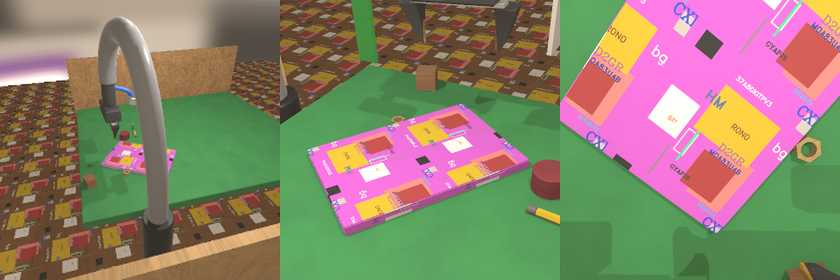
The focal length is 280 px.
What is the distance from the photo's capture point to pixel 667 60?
0.215 metres

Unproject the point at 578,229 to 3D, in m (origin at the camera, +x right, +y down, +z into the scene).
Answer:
(-0.115, 0.084, 0.259)

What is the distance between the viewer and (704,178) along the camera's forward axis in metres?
0.231

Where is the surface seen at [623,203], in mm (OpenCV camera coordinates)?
(-70, 58, 252)

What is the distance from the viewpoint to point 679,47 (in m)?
0.213

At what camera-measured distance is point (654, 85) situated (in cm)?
21.9

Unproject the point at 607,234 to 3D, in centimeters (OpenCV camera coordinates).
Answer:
(-8.7, 8.9, 25.9)

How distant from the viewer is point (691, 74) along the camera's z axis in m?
0.216

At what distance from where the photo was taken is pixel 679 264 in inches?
10.29

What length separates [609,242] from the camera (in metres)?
0.260

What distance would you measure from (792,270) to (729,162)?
12.4 cm

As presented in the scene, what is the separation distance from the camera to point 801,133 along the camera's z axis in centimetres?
22.0

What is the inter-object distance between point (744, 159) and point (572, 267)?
0.651ft

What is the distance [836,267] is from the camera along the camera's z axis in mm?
255
